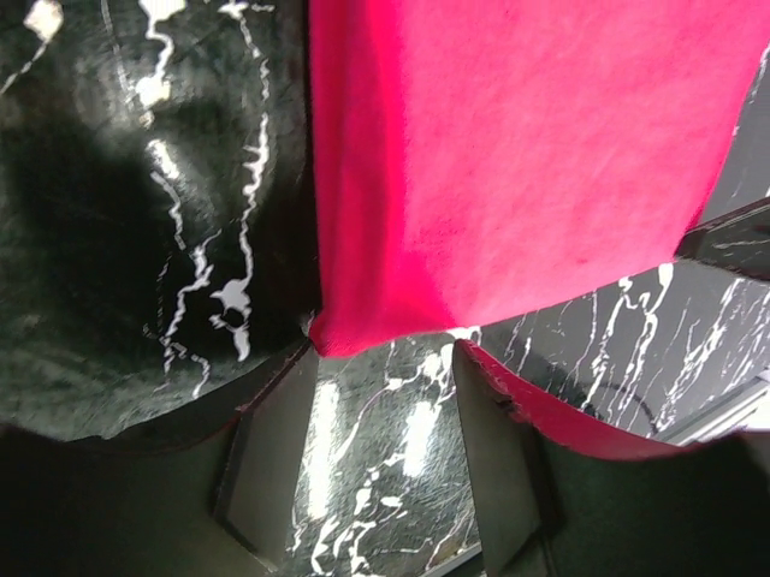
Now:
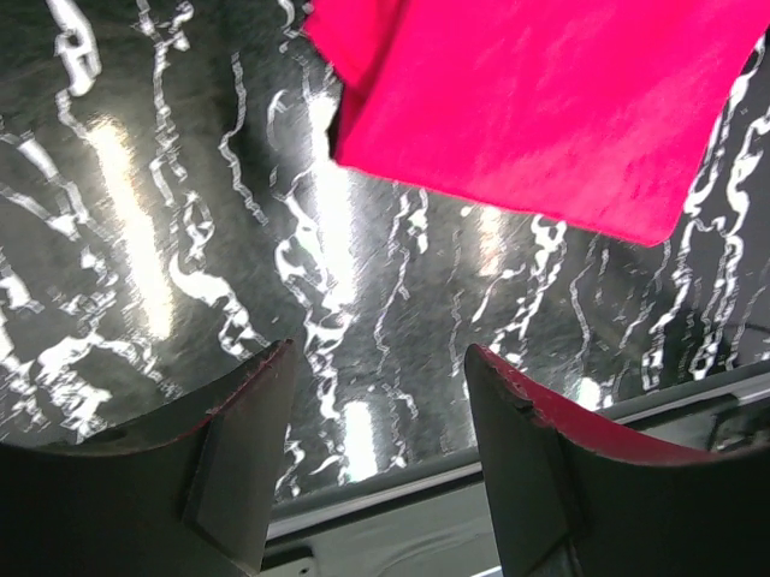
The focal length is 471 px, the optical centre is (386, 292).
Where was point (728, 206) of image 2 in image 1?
[656, 278]
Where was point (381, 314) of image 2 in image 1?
hidden
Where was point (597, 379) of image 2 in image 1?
hidden
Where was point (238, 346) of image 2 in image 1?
out of view
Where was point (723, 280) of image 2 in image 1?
[633, 364]
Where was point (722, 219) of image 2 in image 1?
[648, 295]
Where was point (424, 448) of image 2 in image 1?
out of view
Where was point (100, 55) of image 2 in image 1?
out of view
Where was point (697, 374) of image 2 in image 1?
hidden
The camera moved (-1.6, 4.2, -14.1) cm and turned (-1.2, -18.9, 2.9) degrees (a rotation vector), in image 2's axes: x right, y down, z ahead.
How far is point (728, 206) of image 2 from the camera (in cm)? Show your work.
Same point in image 1: (656, 278)
Lens distortion: small
Corrected for the turn = (656, 278) rotated by (1.2, 18.9, -2.9) degrees = (921, 239)
Disparity in x = 921 - 728 = 193 px
Pixels from centre = 921 - 386 = 535 px
Depth = (focal length · move right - pixels from centre · move ahead) / disparity = (471 · (-1.6) - 535 · (-14.1)) / 193 = (-753.6 - (-7543.5)) / 193 = 6789.9 / 193 = 35.2 cm
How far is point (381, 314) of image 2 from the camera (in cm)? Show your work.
Same point in image 1: hidden, so can't triangulate
Depth ≈ 29.7 cm
